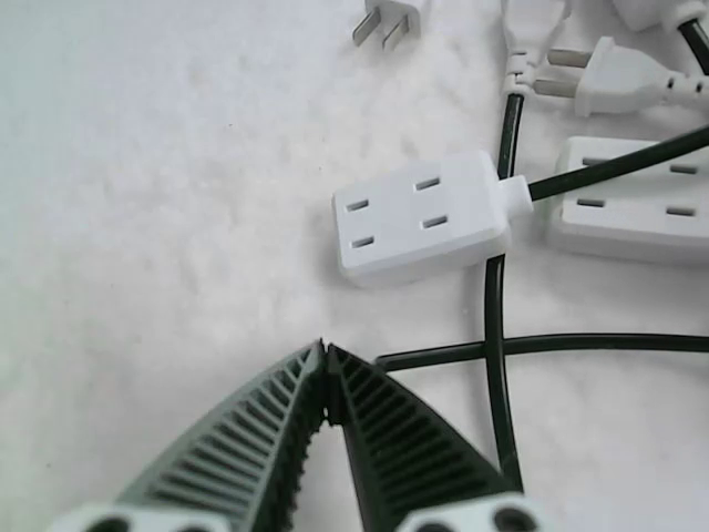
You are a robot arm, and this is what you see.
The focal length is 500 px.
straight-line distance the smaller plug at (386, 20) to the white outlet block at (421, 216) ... 2.8 inches.
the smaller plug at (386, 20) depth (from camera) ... 6.4 inches.
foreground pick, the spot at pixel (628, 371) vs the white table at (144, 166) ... The spot at pixel (628, 371).
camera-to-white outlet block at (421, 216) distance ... 5.3 inches.
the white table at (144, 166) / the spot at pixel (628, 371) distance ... 6.1 inches.
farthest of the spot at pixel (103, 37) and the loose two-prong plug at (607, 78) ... The spot at pixel (103, 37).
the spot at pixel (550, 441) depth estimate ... 5.1 inches.
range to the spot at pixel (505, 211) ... 5.2 inches.
